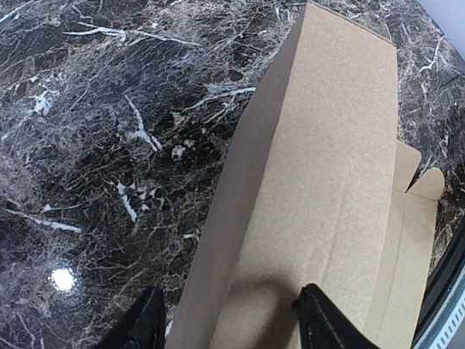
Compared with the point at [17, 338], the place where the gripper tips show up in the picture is higher.
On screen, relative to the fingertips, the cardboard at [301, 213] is higher.
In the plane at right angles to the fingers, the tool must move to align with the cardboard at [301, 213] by 2.5 cm right and 2.0 cm up.
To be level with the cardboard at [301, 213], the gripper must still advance 2.5 cm.
